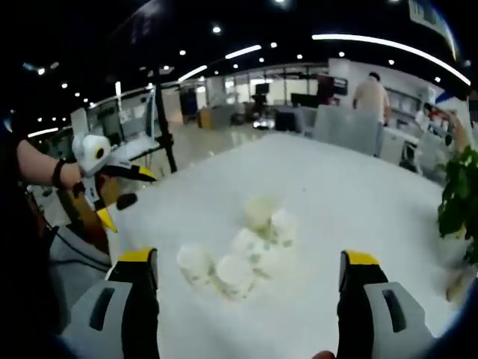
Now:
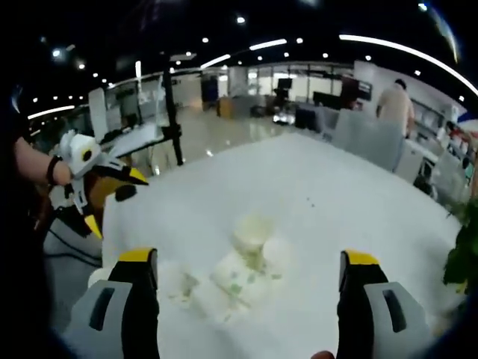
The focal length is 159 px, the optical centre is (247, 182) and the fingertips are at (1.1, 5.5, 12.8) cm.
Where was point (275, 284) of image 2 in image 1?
[288, 252]
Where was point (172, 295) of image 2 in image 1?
[196, 276]
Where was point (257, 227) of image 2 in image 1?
[262, 206]
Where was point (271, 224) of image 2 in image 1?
[274, 201]
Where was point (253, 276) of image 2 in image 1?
[267, 244]
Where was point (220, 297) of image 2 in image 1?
[241, 270]
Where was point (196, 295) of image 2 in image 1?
[218, 274]
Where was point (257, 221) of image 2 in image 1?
[261, 200]
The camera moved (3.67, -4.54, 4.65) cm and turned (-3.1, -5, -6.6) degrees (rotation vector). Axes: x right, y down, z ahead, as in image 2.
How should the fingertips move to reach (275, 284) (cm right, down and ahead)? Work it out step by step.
Same point in image 1: (288, 252)
Lens distortion: too large to triangulate
Depth by eye ≈ 22.2 cm
Right of the camera ≈ 4.8 cm
Down from the camera ≈ 17.0 cm
Offset = (right, down, depth) - fingertips = (4.8, 17.0, 22.2) - (1.1, 5.5, 12.8) = (3.7, 11.5, 9.4) cm
Between the fingers? no
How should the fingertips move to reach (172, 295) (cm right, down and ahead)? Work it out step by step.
Same point in image 1: (196, 276)
Lens distortion: too large to triangulate
Depth by eye ≈ 17.5 cm
Right of the camera ≈ -11.2 cm
Down from the camera ≈ 17.2 cm
Offset = (right, down, depth) - fingertips = (-11.2, 17.2, 17.5) - (1.1, 5.5, 12.8) = (-12.3, 11.7, 4.7) cm
Between the fingers? no
